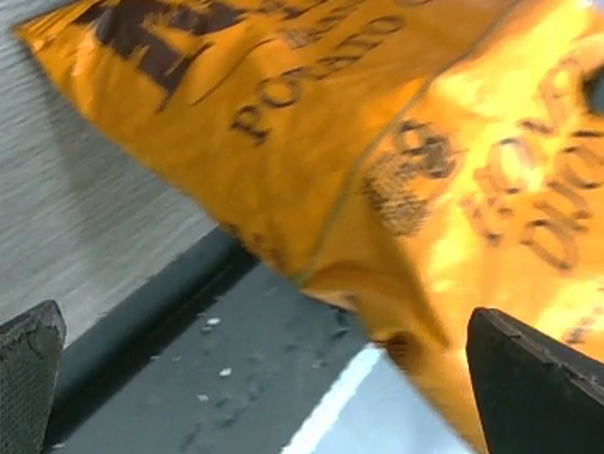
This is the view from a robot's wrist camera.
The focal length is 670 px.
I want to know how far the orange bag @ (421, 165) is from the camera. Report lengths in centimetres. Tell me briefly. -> Close to 17.8 cm.
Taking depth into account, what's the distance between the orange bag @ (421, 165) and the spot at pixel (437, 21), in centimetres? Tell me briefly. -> Straight line: 6.1 cm.
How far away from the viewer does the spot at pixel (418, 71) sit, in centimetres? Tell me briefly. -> 19.0 cm from the camera.
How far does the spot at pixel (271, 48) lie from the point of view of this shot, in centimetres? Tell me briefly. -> 20.3 cm.
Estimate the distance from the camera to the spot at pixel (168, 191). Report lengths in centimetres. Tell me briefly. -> About 28.0 cm from the camera.
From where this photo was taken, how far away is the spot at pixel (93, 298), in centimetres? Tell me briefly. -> It's about 25.2 cm away.
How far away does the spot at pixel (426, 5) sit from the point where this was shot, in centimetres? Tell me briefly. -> Somewhere near 22.2 cm.
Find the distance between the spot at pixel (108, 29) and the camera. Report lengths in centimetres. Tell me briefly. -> 21.7 cm from the camera.
